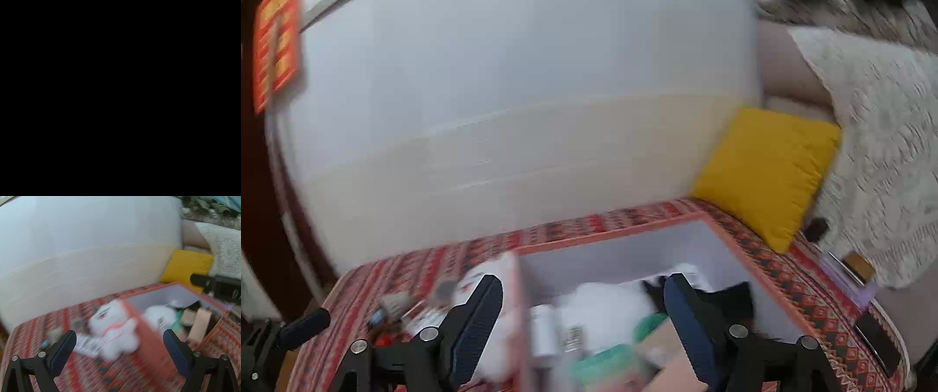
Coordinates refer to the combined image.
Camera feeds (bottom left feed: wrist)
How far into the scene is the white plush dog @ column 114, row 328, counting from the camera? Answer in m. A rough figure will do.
0.31 m
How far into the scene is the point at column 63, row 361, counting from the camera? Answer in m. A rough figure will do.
0.06 m
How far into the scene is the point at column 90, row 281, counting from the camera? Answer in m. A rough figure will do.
0.55 m
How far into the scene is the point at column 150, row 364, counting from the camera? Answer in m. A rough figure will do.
0.24 m
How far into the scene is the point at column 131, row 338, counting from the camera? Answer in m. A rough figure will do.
0.28 m
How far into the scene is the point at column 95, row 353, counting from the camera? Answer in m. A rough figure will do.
0.29 m
